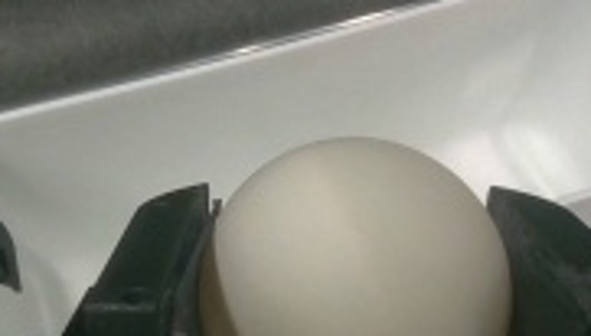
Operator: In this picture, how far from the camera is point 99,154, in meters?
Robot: 0.257 m.
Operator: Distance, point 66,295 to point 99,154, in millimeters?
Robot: 71 mm.
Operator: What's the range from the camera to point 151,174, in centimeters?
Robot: 27.6 cm.
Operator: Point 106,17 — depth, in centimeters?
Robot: 134.6 cm.
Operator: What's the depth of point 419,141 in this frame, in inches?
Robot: 13.3 in.
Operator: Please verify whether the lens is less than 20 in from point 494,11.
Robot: Yes.
